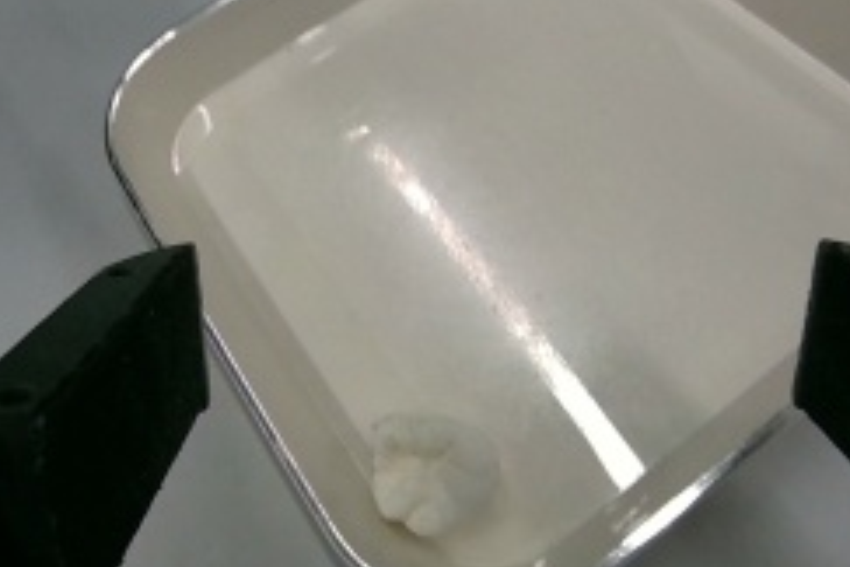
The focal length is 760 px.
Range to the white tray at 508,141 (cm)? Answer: I'd say 17.4cm.
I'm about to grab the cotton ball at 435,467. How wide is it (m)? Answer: It's about 0.021m across.
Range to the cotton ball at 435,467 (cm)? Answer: Roughly 13.0cm from the viewpoint.
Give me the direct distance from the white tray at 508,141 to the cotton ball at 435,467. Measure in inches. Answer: Looks like 3.0in.
